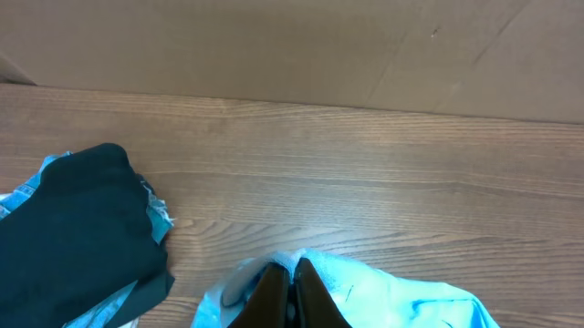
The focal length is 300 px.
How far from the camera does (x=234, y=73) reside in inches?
21.20

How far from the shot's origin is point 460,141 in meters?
0.608

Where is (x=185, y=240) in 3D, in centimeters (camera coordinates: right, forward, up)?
(-18.0, 49.7, -12.8)

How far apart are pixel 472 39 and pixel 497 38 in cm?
3.8

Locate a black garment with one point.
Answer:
(74, 238)

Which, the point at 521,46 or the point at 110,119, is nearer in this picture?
the point at 521,46

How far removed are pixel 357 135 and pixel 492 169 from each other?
27.7cm

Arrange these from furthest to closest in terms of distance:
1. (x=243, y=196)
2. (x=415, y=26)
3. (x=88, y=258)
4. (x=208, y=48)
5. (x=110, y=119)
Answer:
(x=110, y=119) → (x=243, y=196) → (x=208, y=48) → (x=415, y=26) → (x=88, y=258)

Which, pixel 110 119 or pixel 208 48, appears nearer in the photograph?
pixel 208 48

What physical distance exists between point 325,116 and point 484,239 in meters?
0.374

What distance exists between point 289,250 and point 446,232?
285 mm

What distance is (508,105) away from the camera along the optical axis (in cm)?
60.1

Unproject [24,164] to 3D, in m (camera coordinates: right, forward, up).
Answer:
(-0.486, 0.530, 0.001)

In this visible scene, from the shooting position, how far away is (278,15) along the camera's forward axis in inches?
16.72

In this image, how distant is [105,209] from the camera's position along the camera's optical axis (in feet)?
1.101

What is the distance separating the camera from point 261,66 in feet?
1.711

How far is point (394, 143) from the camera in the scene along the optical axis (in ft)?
1.955

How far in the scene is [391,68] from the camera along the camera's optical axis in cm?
51.6
